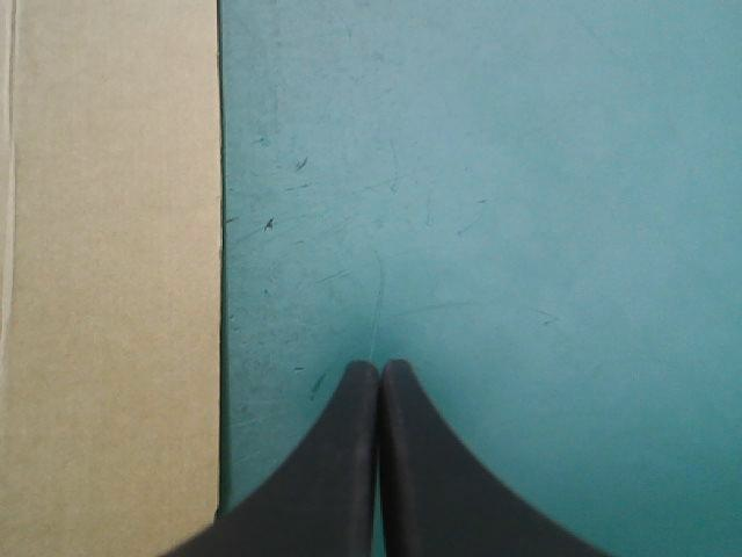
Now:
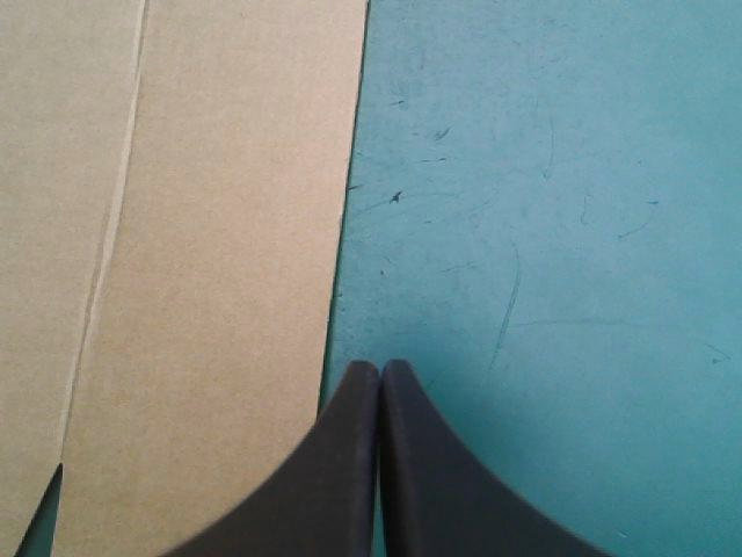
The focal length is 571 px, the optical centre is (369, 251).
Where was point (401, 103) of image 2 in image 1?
[262, 141]
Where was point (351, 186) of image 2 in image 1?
[228, 219]
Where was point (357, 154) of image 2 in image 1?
[229, 191]
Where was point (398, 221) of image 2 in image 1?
[273, 244]
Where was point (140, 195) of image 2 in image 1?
[30, 254]
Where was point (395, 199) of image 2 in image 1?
[269, 225]
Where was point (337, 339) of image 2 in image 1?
[232, 356]
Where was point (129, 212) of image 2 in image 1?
[21, 272]
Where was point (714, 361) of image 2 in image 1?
[544, 323]
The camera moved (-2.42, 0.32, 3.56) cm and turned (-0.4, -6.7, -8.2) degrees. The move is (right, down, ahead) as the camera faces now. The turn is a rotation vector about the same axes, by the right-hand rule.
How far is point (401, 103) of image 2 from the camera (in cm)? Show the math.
Same point in image 1: (262, 141)
Lens distortion: small
With the camera's turn undone = (262, 141) rotated by (0.4, 6.7, 8.2) degrees = (346, 129)
Shift in x = 346 − 401 = -55 px
Pixels from centre = 346 − 369 = -23 px
Depth = (focal length × move right − pixels from centre × move ahead) / shift = (571 × (-2.42) − (-23) × 3.56) / (-55) = (-1381.82 − (-81.88)) / (-55) = -1299.94 / (-55) = 23.6 cm
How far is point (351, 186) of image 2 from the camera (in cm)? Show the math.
Same point in image 1: (228, 219)
Lens distortion: small
With the camera's turn undone = (228, 219) rotated by (0.4, 6.7, 8.2) degrees = (303, 201)
Shift in x = 303 − 351 = -48 px
Pixels from centre = 303 − 369 = -66 px
Depth = (focal length × move right − pixels from centre × move ahead) / shift = (571 × (-2.42) − (-66) × 3.56) / (-48) = (-1381.82 − (-234.96)) / (-48) = -1146.86 / (-48) = 23.9 cm
